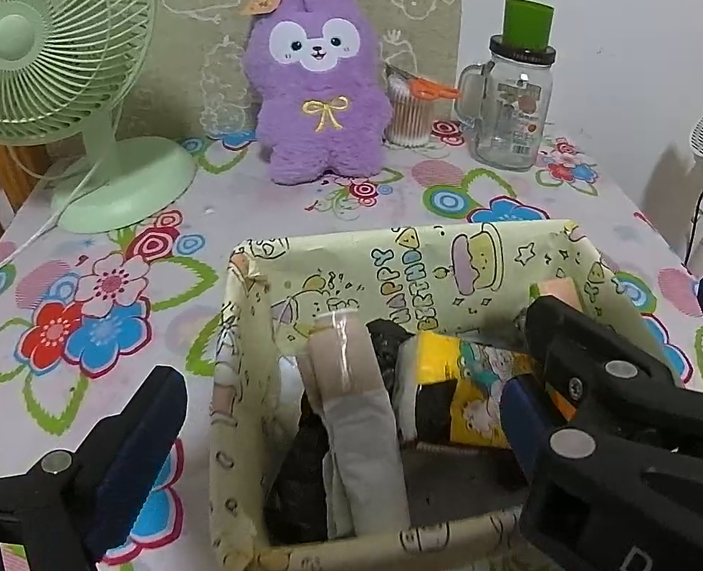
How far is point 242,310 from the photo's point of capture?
19.4 centimetres

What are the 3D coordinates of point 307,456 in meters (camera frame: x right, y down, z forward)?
(-0.017, 0.068, 0.166)

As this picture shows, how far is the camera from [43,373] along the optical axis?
261 mm

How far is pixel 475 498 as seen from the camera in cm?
21.2

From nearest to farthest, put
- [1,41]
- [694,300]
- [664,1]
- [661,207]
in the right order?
[1,41] → [694,300] → [664,1] → [661,207]

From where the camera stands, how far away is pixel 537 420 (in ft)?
0.277

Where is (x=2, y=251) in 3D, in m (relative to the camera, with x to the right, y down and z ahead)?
(-0.362, -0.027, 0.351)

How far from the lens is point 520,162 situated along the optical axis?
1.466 ft

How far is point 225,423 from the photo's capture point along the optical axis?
5.74 inches

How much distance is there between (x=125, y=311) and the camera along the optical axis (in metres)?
0.308

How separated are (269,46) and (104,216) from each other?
233mm

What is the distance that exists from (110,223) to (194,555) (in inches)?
12.30

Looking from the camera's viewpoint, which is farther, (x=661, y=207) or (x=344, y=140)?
(x=661, y=207)

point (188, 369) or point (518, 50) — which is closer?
point (188, 369)

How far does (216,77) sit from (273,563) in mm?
506

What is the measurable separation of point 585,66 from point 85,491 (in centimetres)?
69.1

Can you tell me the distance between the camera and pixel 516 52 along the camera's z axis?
369 millimetres

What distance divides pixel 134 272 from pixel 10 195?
33.1cm

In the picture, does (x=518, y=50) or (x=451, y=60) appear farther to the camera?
(x=451, y=60)

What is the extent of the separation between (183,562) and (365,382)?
0.472 feet

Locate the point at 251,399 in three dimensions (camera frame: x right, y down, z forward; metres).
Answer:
(-0.041, 0.048, 0.176)

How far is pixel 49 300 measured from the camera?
0.310 meters

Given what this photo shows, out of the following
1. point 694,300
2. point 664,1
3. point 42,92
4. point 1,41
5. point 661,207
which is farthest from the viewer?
point 661,207
